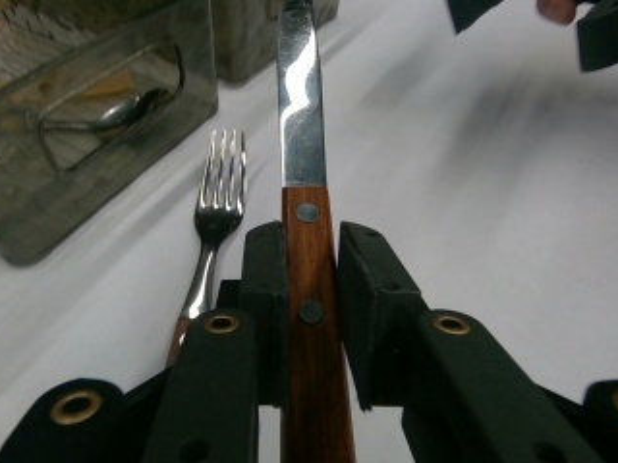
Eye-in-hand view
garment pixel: No garment visible
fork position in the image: (219, 190)
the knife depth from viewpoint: 12.4 centimetres
